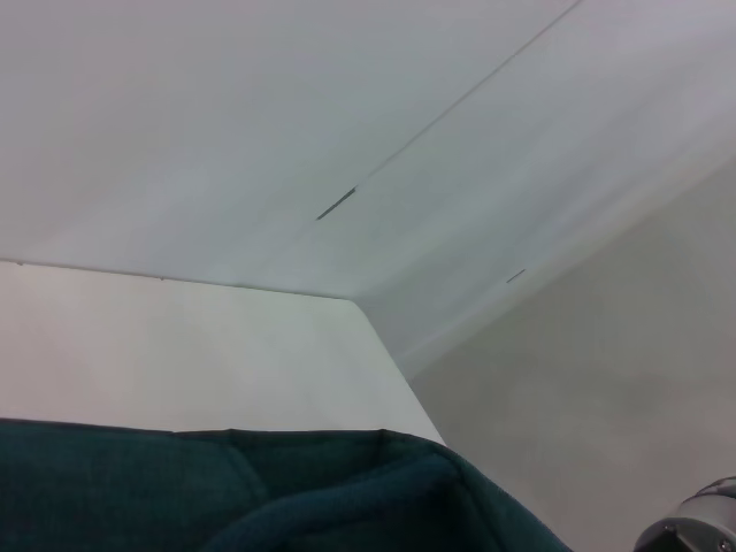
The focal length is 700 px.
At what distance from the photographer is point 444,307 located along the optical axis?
1224mm

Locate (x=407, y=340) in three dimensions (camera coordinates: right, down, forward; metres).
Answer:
(0.087, 0.115, 1.302)

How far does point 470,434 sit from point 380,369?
0.931 m

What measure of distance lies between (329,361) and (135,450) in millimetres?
330

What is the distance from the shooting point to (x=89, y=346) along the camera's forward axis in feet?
1.471

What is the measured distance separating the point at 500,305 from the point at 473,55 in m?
1.046

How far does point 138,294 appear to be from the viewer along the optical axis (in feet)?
1.714

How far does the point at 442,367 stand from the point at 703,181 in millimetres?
712

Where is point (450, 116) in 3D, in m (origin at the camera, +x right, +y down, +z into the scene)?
(0.074, -0.136, 0.584)

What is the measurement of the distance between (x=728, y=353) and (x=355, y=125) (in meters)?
1.297

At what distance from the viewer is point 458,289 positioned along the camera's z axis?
1152 millimetres

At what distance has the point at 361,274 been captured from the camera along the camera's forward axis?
2.674ft

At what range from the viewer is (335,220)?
2.104 feet

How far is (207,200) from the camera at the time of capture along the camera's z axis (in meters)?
0.495

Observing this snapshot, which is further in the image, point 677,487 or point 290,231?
point 677,487

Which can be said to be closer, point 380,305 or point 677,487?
point 380,305

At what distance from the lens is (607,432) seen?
157.7 cm

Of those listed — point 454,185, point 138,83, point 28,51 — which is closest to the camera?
point 28,51

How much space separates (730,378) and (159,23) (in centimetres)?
150.1

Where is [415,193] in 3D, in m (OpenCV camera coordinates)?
(0.054, -0.085, 0.689)

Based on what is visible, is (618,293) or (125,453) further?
(618,293)

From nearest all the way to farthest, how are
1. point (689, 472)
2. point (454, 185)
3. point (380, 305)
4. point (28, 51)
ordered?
1. point (28, 51)
2. point (454, 185)
3. point (380, 305)
4. point (689, 472)

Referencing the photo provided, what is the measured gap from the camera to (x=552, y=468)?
1609 mm
